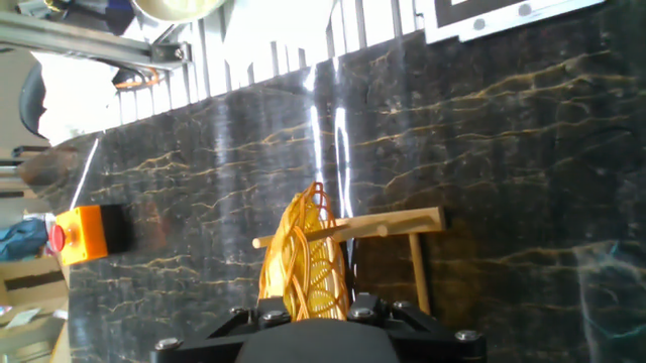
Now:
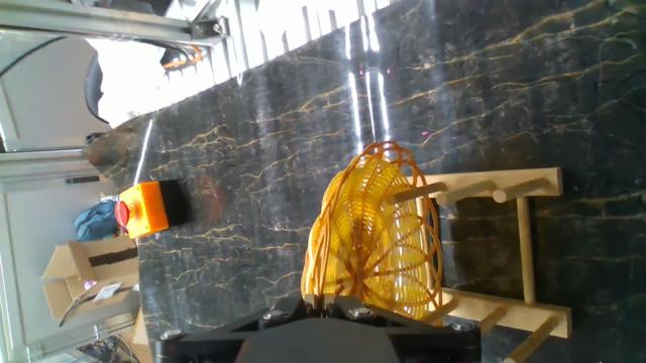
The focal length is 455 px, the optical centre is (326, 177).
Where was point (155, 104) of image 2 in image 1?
[102, 124]
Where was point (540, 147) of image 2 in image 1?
[499, 197]
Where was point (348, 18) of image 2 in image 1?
[317, 58]
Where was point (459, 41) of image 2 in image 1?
[426, 91]
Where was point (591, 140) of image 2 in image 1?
[548, 194]
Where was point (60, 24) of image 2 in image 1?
[9, 36]
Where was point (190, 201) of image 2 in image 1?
[133, 228]
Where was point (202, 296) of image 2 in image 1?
[140, 331]
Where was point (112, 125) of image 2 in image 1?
[52, 143]
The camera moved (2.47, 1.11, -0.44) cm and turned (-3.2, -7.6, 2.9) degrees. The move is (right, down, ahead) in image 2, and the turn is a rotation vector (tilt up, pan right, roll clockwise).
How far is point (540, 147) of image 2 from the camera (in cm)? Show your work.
In image 1: (499, 197)
Lens distortion: small
Corrected for the turn = (499, 197) rotated by (3.2, 7.6, -2.9) degrees = (572, 161)
Parallax in x = 572 − 540 = 32 px
Pixels from centre = 572 − 326 = 246 px
Depth = (focal length × move right − pixels from centre × move ahead) ÷ parallax = (455 × 2.47 − 246 × (-0.44)) ÷ 32 = (1123.85 − (-108.24)) ÷ 32 = 1232.09 ÷ 32 = 38.5 cm
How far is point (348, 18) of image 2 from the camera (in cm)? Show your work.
In image 1: (317, 58)
Lens distortion: small
Corrected for the turn = (317, 58) rotated by (3.2, 7.6, -2.9) degrees = (371, 29)
Parallax in x = 371 − 348 = 23 px
Pixels from centre = 371 − 326 = 45 px
Depth = (focal length × move right − pixels from centre × move ahead) ÷ parallax = (455 × 2.47 − 45 × (-0.44)) ÷ 23 = (1123.85 − (-19.8)) ÷ 23 = 1143.65 ÷ 23 = 49.7 cm
